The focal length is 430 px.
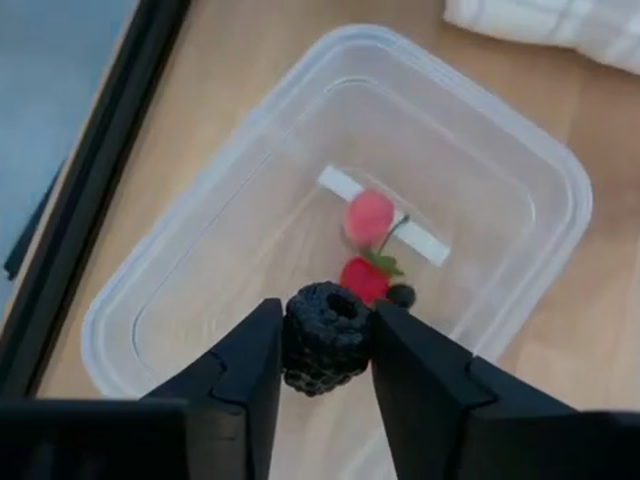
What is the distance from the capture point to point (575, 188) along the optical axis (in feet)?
0.552

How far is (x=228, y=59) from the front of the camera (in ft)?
0.867

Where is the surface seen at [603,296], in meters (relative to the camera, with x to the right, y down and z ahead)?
(0.153, 0.031, 0.245)

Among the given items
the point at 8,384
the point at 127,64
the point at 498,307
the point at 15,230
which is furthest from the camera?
the point at 15,230

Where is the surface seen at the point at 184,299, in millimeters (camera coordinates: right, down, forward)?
(-76, 33, 234)

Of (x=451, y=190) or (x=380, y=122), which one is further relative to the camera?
(x=451, y=190)

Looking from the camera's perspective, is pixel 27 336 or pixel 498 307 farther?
pixel 27 336

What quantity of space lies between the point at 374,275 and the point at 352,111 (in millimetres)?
86

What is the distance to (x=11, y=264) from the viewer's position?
0.944m

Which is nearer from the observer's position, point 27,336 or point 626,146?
point 27,336

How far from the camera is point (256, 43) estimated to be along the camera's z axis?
10.53 inches

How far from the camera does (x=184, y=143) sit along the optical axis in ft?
0.828

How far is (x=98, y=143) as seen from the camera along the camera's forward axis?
23.4cm

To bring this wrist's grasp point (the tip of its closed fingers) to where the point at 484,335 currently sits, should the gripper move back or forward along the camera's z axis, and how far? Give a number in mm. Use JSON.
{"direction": "forward", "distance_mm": 47}

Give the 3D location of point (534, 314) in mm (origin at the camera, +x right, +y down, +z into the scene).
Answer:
(115, 40, 242)

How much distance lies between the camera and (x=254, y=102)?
26.0 centimetres

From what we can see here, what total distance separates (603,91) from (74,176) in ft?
1.020

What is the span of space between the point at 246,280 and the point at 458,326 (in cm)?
11.8

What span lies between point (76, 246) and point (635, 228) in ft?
1.022

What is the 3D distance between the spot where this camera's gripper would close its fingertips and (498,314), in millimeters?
80

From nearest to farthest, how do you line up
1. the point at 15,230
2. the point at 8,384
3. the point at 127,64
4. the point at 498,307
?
the point at 498,307 < the point at 8,384 < the point at 127,64 < the point at 15,230

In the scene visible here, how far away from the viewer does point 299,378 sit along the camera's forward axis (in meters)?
0.100

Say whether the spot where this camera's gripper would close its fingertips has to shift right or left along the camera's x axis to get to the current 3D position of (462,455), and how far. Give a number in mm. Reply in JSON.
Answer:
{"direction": "right", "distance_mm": 18}

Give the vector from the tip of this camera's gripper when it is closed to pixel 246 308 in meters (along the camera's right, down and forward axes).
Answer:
(-0.042, 0.018, 0.125)

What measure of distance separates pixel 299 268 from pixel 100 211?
11.8cm

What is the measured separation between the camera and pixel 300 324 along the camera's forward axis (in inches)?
3.84

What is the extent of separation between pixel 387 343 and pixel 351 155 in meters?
0.182
